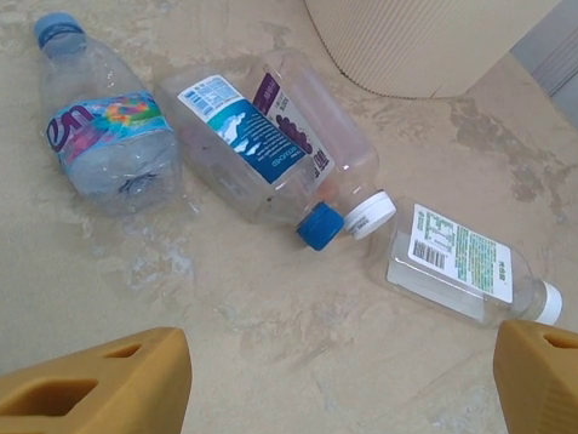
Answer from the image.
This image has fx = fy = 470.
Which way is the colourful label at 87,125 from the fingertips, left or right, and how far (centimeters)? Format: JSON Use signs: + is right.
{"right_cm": -15.1}
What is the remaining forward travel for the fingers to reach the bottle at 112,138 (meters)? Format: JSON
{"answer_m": 0.193}
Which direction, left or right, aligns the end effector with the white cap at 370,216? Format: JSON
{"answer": "right"}
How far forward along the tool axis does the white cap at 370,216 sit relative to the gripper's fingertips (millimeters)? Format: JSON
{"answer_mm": 222}
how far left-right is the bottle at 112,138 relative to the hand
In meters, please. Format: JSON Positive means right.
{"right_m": -0.136}
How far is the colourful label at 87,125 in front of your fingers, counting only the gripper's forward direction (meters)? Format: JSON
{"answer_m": 0.196}
